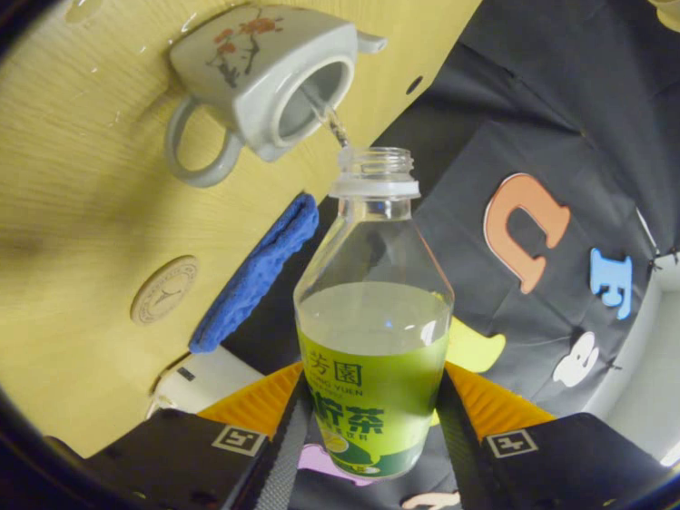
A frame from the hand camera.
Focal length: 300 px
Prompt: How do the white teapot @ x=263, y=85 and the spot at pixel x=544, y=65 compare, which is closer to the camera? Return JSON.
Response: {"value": "white teapot @ x=263, y=85"}

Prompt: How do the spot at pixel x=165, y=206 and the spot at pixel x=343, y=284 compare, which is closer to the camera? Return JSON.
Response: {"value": "spot at pixel x=343, y=284"}

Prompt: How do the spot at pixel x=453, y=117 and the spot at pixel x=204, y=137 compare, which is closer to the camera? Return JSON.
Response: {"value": "spot at pixel x=204, y=137"}

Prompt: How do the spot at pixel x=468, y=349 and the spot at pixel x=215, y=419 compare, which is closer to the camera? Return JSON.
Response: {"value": "spot at pixel x=215, y=419"}

